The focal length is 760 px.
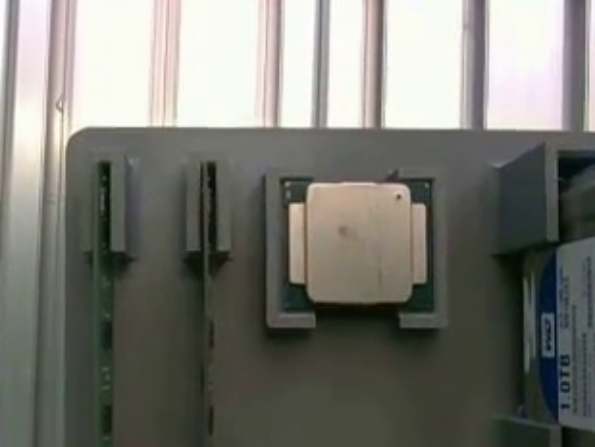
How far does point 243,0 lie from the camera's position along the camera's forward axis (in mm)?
305

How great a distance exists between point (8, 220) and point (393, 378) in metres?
0.16

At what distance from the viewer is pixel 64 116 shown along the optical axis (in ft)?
0.94

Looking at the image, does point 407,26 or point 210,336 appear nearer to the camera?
point 210,336

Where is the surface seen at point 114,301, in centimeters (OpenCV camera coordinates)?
(-6.6, 2.8, 26.8)

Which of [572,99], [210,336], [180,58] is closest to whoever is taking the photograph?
[210,336]

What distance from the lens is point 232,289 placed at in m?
0.28

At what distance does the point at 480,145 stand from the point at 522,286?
0.06m

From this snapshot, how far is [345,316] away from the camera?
28.2cm

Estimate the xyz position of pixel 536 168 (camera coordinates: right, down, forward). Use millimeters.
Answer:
(79, -17, 269)

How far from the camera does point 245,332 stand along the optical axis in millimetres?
276

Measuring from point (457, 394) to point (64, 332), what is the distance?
148 mm

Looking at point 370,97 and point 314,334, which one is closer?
point 314,334

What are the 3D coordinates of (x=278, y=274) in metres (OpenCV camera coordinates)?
(-0.007, 0.019, 0.272)

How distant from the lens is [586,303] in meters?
0.24

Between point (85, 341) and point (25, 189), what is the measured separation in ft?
0.21

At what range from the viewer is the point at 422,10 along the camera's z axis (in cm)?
31.5

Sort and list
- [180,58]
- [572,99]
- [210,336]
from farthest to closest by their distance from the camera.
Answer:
[572,99], [180,58], [210,336]

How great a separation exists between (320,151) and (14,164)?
0.12 m

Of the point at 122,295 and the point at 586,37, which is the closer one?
the point at 122,295

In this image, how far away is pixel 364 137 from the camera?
29.6cm

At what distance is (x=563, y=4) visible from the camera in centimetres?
32.3

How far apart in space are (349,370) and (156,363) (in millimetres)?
71
